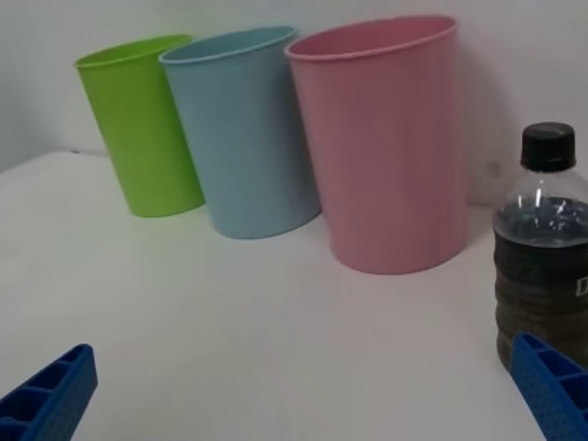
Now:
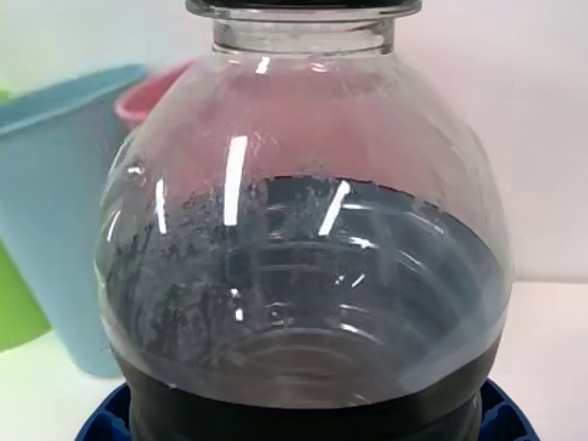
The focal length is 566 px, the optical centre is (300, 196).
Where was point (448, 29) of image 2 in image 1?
[507, 22]
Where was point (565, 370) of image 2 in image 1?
hidden
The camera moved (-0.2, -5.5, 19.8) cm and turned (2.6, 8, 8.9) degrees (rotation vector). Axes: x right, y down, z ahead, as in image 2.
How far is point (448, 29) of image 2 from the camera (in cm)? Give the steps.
In image 1: (507, 22)
Lens distortion: small
With the camera's turn undone = (507, 22) rotated by (-2.6, -8, -8.9) degrees = (394, 33)
Disparity in x = 394 - 448 = -54 px
Pixels from centre = 394 - 300 = 94 px
Depth = (focal length · move right - pixels from centre · move ahead) / disparity = (566 · (-0.2) - 94 · 19.8) / (-54) = (-113.2 - 1861.2) / (-54) = -1974.4 / (-54) = 36.6 cm
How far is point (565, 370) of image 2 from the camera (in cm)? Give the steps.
In image 1: hidden, so can't triangulate
Depth ≈ 35.4 cm
